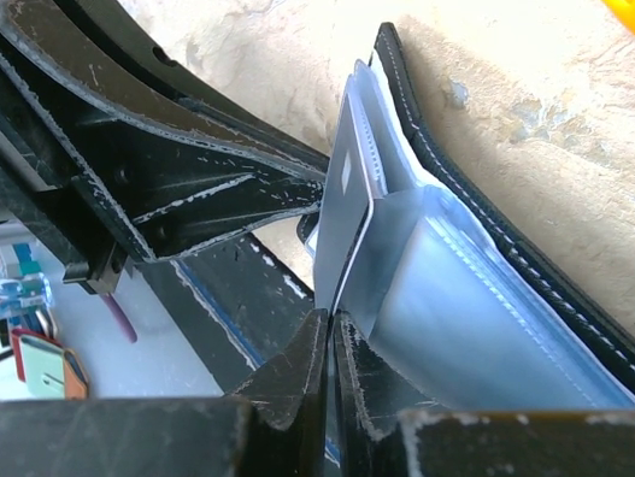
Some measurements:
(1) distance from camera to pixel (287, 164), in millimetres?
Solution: Around 174 mm
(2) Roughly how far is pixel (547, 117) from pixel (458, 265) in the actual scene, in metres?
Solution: Around 0.055 m
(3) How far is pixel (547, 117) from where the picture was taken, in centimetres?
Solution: Around 13.1 cm
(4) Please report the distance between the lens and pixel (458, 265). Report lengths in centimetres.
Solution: Around 11.0 cm
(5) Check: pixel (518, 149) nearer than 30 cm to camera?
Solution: Yes
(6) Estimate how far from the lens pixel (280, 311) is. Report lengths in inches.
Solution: Around 9.7 in
